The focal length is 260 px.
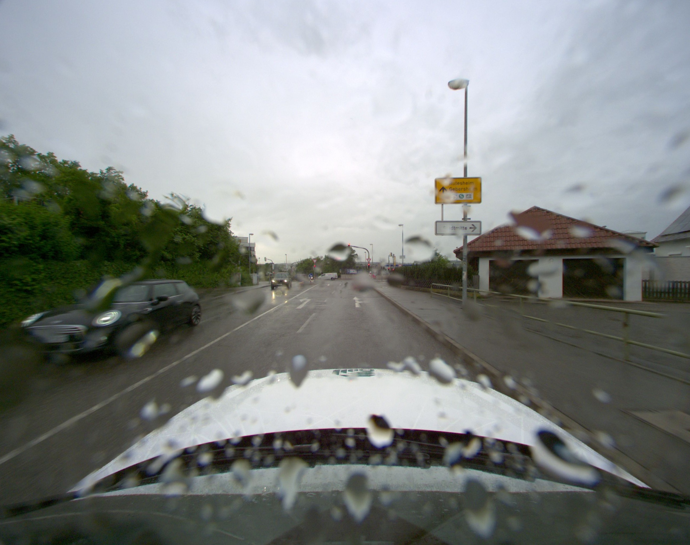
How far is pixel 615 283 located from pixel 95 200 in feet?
77.6

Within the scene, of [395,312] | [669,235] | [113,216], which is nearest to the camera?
[395,312]

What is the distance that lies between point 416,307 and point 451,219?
3.34 meters

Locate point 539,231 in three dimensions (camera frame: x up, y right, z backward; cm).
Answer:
(222, 1072, -1461)

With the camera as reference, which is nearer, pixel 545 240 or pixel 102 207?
pixel 102 207

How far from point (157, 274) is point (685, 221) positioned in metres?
35.2

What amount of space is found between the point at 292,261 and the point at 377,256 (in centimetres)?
1384

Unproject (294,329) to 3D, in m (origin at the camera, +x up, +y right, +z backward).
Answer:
(-1.55, -1.49, -6.89)

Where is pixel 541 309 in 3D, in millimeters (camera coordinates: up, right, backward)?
(-1498, 7488, -10098)

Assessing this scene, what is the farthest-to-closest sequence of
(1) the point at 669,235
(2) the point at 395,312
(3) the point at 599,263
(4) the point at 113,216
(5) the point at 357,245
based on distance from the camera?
(5) the point at 357,245 → (1) the point at 669,235 → (3) the point at 599,263 → (4) the point at 113,216 → (2) the point at 395,312

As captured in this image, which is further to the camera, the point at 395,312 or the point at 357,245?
the point at 357,245

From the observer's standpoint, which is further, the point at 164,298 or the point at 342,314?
the point at 342,314

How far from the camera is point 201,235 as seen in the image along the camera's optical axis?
1653 centimetres

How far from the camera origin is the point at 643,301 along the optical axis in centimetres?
1290

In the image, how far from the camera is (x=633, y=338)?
5531 millimetres

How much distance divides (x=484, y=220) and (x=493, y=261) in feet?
26.2

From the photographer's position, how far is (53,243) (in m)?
7.73

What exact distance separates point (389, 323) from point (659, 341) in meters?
5.70

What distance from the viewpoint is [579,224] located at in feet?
45.8

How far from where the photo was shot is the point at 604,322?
24.9 feet

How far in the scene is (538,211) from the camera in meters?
15.2

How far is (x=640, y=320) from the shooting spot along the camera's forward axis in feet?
25.9

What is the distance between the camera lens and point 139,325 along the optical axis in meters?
5.51
